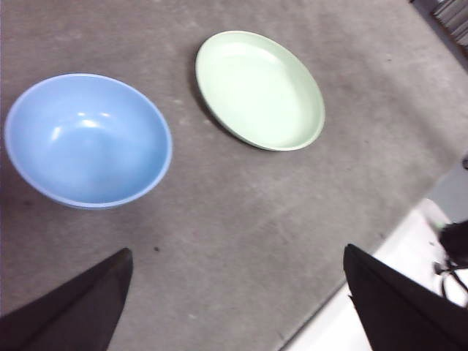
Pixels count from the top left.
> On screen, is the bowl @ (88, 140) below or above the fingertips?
Above
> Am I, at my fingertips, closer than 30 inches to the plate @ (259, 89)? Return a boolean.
True
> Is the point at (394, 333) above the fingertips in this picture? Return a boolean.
False
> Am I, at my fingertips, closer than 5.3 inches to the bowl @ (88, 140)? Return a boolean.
False
